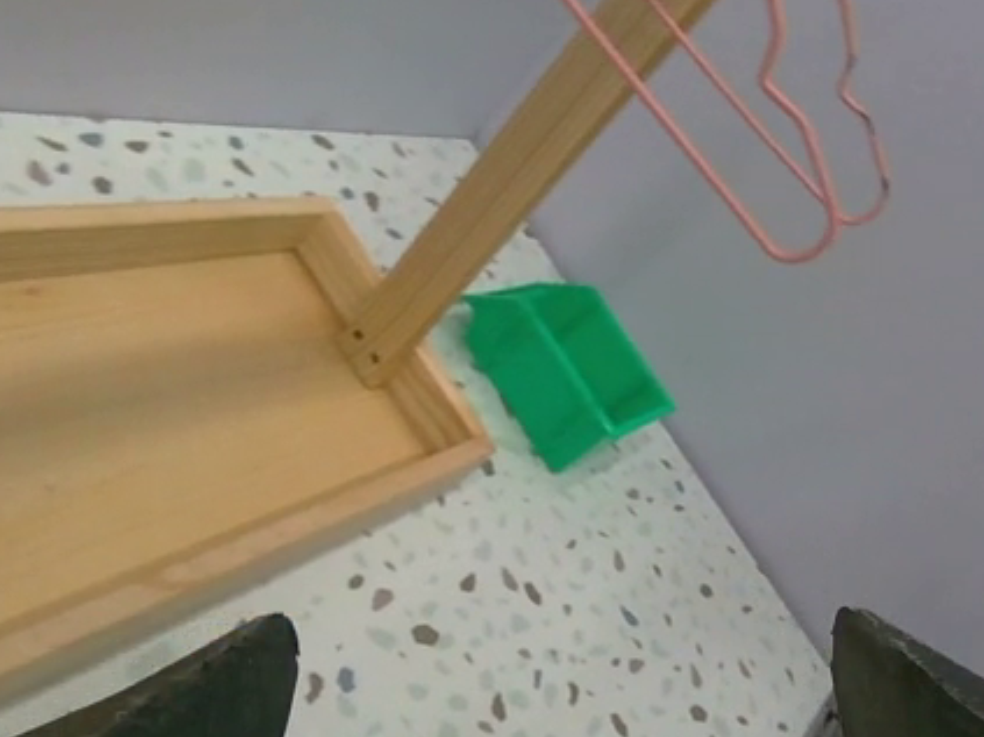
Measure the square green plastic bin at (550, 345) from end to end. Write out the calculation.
True size ≈ 15.2 cm
Endpoints: (513, 291), (613, 440)
Size in the image = sqrt((613 - 513)^2 + (440 - 291)^2) = 179 px
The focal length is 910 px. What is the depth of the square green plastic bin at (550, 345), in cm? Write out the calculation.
Depth = focal length * true size / size in the image = 910 * 15.2 / 179 = 77.3 cm
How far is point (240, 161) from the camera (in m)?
0.719
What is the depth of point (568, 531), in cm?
76.9
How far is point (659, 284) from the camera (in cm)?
94.0
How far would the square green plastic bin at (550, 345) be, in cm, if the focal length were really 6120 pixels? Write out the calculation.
Depth = focal length * true size / size in the image = 6120 * 15.2 / 179 = 519.7 cm
